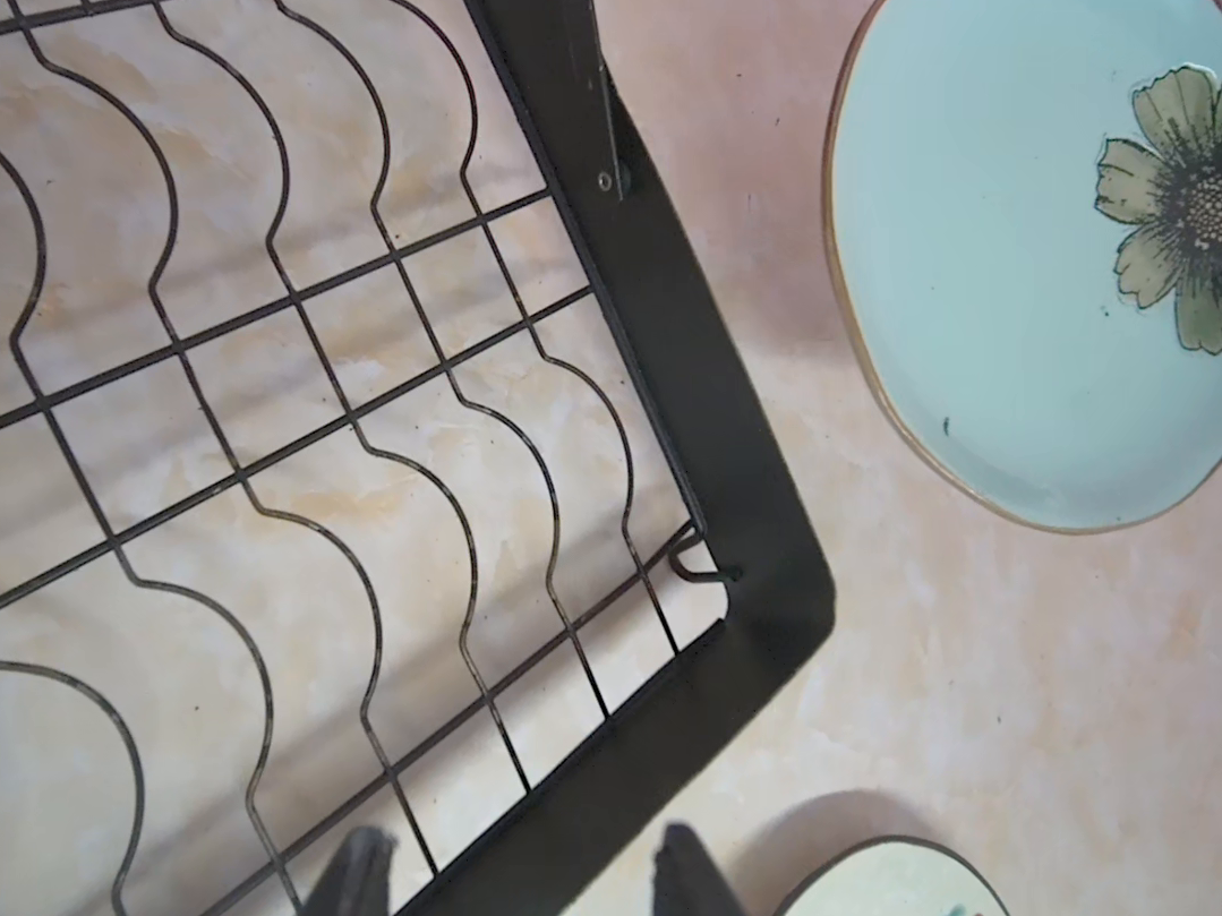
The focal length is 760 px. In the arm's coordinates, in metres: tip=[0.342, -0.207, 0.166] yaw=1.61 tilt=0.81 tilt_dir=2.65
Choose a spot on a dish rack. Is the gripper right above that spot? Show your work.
Dish rack: pixel (110, 438)
Where the gripper would land: (284, 717)
Error right in the image ≈ -0.051 m
Error up in the image ≈ 0.072 m
Image right, in the arm's axes = (cos(yaw), sin(yaw)) = (cos(1.61), sin(1.61)) = (-0.039, 0.999)
Image up, in the arm's axes = (-sin(yaw), cos(yaw)) = (-0.999, -0.039)
Move = error right × image right + error up × image up = -0.051 × (-0.039, 0.999) + 0.072 × (-0.999, -0.039) = (-0.070, -0.054) m
Target = tip + move = (0.342, -0.207) + (-0.070, -0.054) = (0.272, -0.261) m
Length of the move = √((-0.070)² + (-0.054)²) = 0.088 m
Lined up (within 0.02 m)? 0.088 ≥ 0.02, so no
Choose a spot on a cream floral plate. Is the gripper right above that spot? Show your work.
Cream floral plate: pixel (1061, 150)
Where the gripper would land: (284, 717)
Error right in the image ≈ 0.232 m
Error up in the image ≈ 0.174 m
Image right, in the arm's axes = (cos(yaw), sin(yaw)) = (cos(1.61), sin(1.61)) = (-0.039, 0.999)
Image up, in the arm's axes = (-sin(yaw), cos(yaw)) = (-0.999, -0.039)
Move = error right × image right + error up × image up = 0.232 × (-0.039, 0.999) + 0.174 × (-0.999, -0.039) = (-0.183, 0.225) m
Target = tip + move = (0.342, -0.207) + (-0.183, 0.225) = (0.159, 0.018) m
Length of the move = √((-0.183)² + 0.225²) = 0.290 m
Lined up (within 0.02 m)? 0.290 ≥ 0.02, so no
